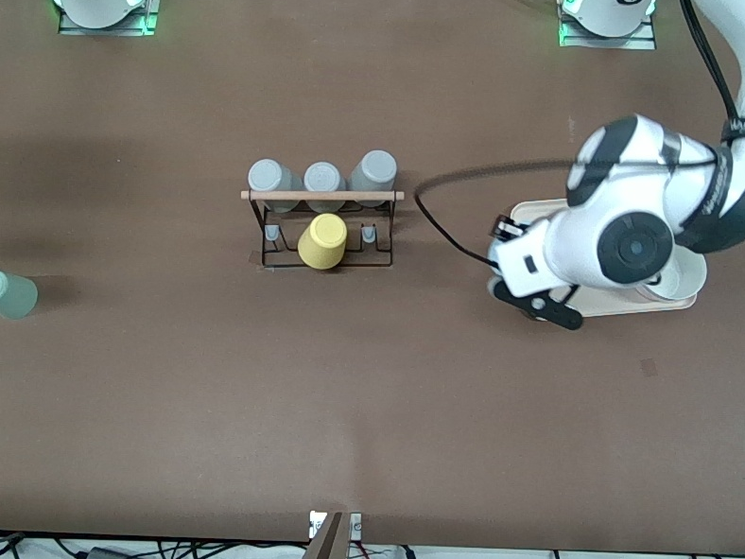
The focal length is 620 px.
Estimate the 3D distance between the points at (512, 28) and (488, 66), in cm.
11.0
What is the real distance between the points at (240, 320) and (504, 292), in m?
0.509
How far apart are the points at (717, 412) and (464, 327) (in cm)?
43.4
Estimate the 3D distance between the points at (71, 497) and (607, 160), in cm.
92.6
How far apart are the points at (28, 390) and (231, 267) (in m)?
0.391
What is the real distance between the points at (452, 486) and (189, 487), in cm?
42.1
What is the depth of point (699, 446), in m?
1.007
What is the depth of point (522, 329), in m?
1.068
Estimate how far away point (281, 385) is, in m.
1.039
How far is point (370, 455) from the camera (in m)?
1.002
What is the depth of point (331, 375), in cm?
104.4
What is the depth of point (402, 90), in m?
1.224
